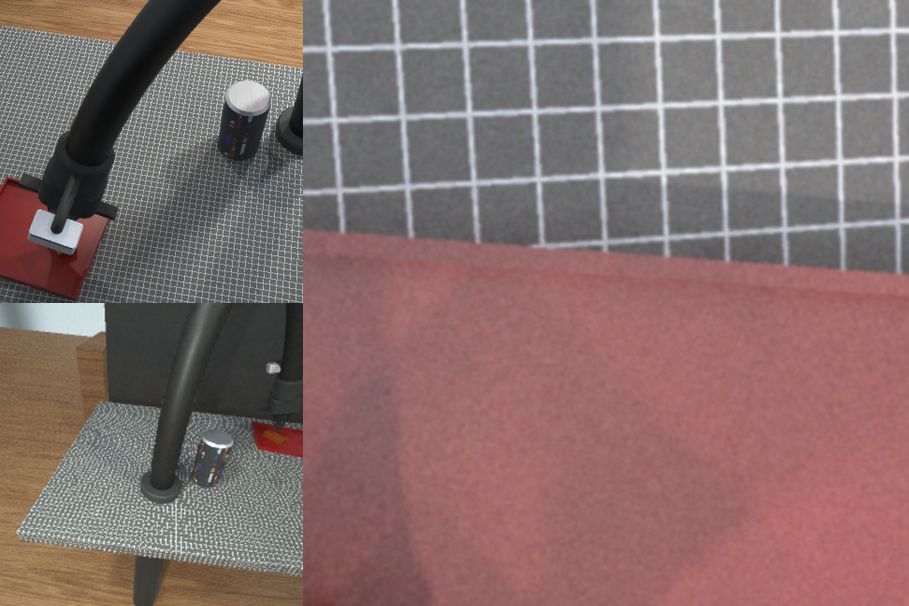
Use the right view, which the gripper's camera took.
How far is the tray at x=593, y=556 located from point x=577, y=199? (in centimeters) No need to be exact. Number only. 5
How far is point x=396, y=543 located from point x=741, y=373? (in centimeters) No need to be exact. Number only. 5
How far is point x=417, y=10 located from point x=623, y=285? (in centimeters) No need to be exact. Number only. 5
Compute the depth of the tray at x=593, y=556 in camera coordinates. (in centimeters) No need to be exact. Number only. 19
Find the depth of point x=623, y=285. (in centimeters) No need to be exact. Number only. 19
